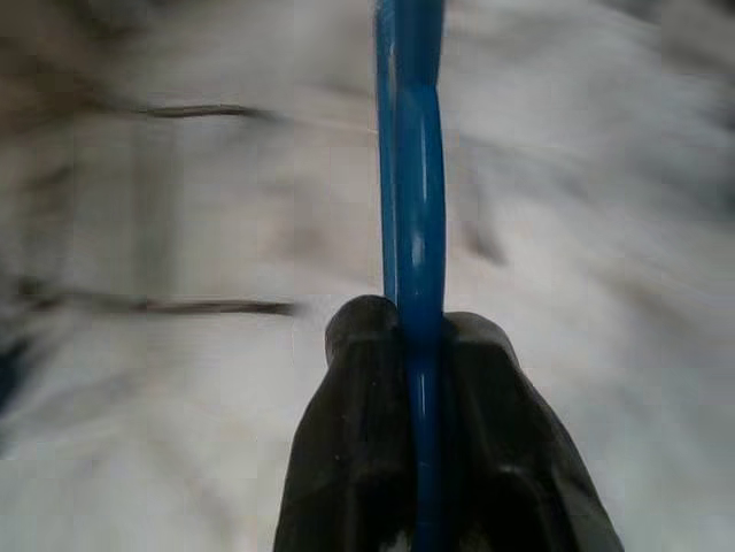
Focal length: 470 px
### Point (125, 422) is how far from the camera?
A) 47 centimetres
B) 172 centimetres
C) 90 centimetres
C

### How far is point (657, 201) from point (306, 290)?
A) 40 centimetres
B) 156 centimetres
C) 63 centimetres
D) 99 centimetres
C

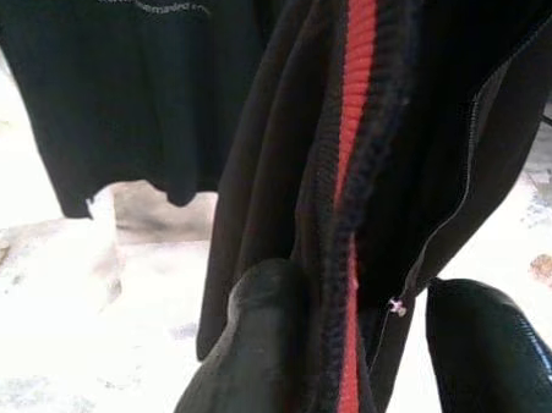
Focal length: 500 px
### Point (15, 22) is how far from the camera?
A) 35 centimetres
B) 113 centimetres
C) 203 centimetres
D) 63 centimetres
D

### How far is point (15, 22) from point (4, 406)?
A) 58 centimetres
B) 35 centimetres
A

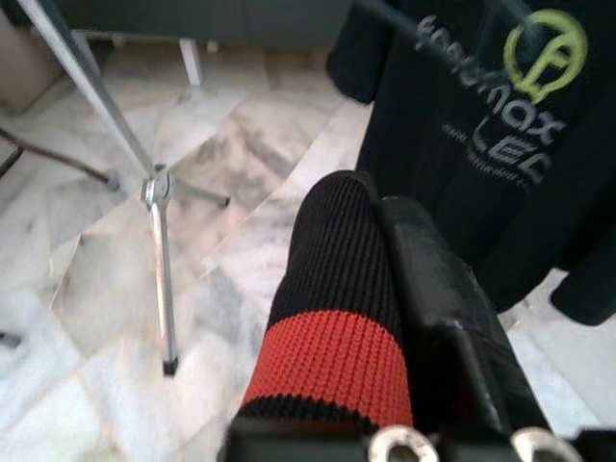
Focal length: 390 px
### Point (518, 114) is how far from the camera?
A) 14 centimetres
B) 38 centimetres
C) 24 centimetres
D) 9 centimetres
B

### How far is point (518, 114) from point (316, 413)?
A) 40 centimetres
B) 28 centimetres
A

